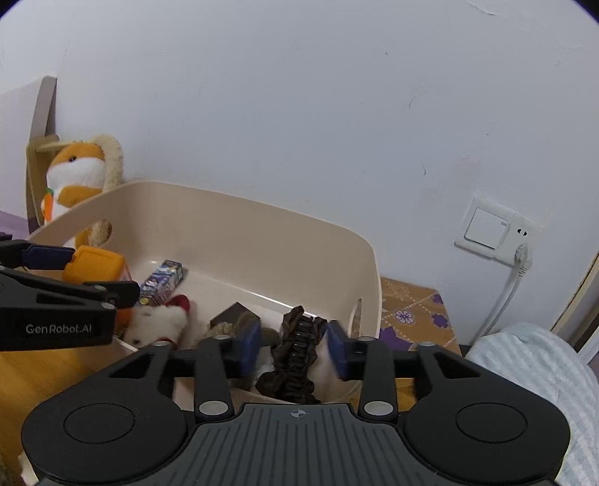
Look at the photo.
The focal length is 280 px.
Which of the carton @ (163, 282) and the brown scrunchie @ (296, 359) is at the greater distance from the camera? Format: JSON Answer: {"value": "carton"}
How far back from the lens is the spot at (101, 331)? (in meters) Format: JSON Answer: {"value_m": 0.109}
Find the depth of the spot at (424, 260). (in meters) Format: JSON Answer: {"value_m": 0.420}
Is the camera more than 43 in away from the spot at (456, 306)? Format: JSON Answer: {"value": false}
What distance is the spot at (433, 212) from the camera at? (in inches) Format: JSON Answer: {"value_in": 14.9}
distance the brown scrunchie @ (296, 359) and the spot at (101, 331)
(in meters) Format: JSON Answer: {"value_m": 0.163}
